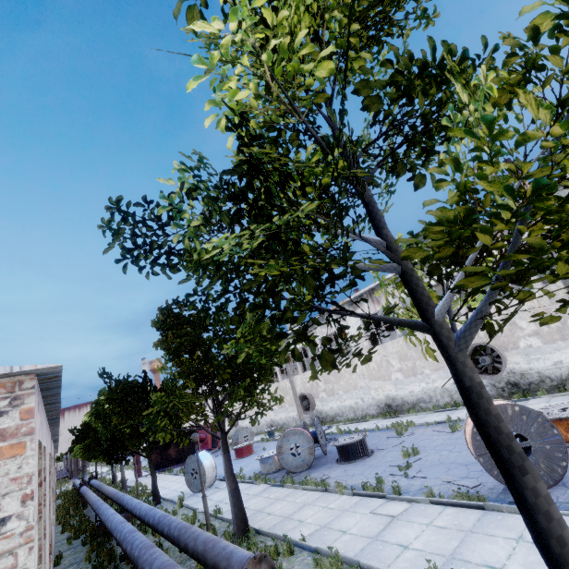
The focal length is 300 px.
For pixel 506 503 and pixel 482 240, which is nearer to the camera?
pixel 482 240

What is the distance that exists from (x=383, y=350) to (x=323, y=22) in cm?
2294

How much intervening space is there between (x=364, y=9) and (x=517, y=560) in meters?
9.44

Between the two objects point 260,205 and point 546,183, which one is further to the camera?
point 260,205

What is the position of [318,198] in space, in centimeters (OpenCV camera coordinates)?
(44, -114, 390)

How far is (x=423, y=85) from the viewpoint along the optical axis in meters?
3.88

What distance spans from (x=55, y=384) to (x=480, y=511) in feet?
31.8

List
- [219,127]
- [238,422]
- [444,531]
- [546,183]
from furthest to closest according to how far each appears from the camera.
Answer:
[238,422] > [444,531] > [219,127] > [546,183]

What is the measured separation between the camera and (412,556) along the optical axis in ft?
21.0

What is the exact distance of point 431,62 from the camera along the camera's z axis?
411 cm

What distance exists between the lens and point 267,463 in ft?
56.7

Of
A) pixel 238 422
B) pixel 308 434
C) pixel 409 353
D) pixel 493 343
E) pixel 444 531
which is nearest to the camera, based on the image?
pixel 444 531

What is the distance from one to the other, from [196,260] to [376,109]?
10.5 feet

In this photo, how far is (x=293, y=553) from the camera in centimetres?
780

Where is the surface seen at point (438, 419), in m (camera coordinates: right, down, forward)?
(9.26, 8.17, 17.89)

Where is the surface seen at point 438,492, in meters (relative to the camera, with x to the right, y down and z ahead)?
(4.60, 6.24, 8.88)

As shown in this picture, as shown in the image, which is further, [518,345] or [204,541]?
[518,345]

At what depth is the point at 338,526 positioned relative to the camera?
8.61m

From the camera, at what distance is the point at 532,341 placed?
16536 millimetres

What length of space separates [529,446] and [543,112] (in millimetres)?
9089

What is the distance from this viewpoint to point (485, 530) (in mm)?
6541

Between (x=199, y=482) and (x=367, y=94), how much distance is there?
20.6m

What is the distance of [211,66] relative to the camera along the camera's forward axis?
2830 mm
